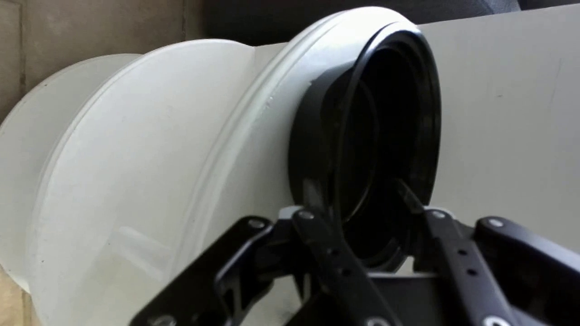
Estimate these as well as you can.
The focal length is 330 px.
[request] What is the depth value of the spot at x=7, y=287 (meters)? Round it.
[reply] 0.60 meters
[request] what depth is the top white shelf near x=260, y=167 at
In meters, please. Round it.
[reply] 0.20 meters
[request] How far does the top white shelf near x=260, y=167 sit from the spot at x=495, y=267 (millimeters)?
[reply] 129 millimeters
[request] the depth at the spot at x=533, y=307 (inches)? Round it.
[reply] 4 inches
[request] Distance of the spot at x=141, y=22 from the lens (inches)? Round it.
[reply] 28 inches
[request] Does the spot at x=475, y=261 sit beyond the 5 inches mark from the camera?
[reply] Nope
